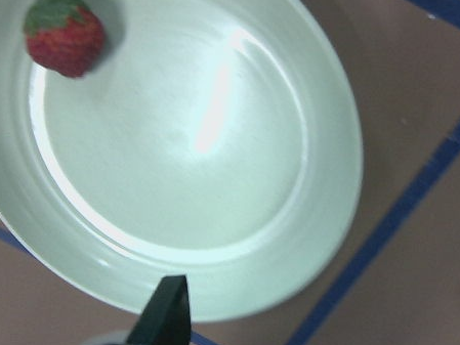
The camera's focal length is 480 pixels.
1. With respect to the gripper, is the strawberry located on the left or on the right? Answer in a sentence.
The side of the gripper that the strawberry is on is the left.
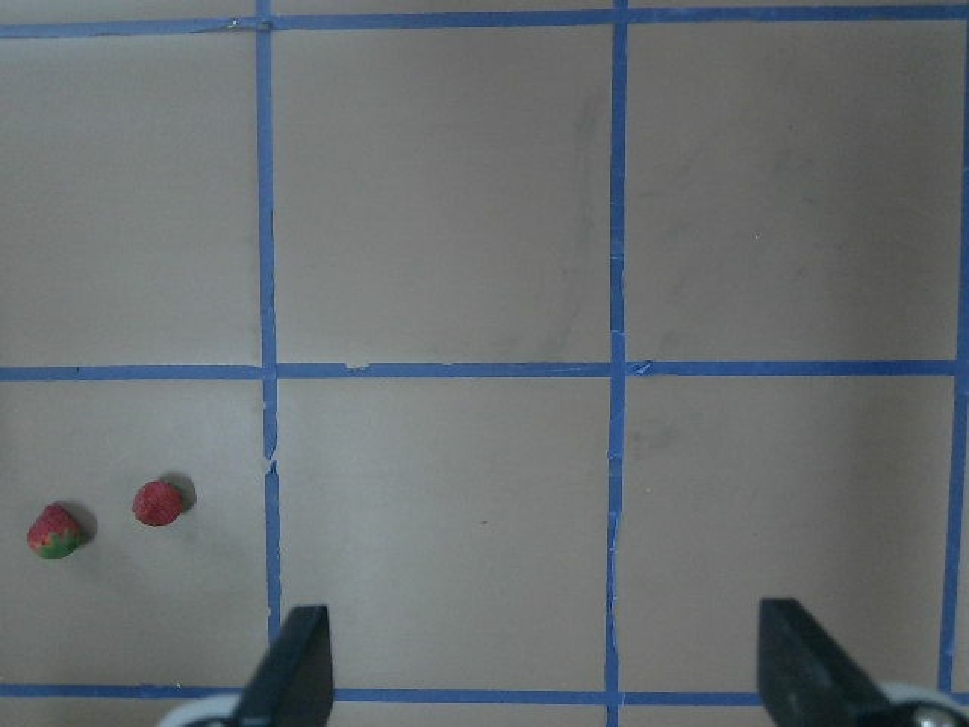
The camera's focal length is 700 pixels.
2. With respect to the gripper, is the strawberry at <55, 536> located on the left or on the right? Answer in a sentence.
The side of the gripper that the strawberry at <55, 536> is on is the left.
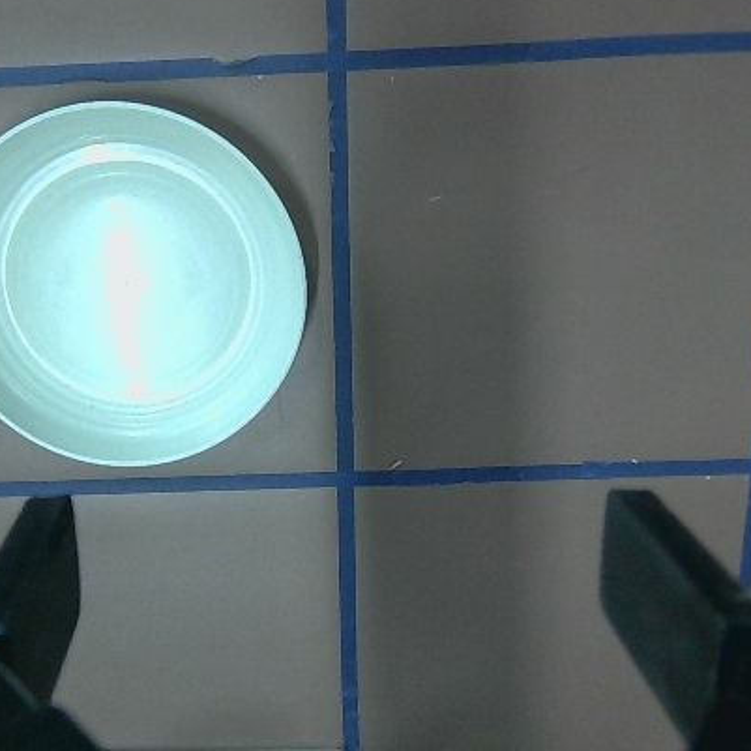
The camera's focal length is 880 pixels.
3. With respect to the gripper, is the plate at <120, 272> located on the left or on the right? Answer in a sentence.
The side of the gripper that the plate is on is the left.
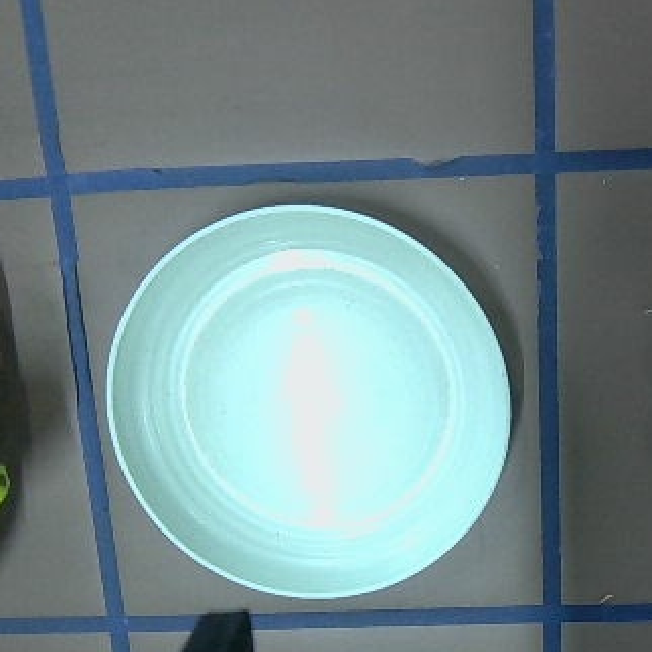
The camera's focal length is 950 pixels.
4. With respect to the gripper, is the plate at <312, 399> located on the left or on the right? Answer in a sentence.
The side of the gripper that the plate is on is the left.
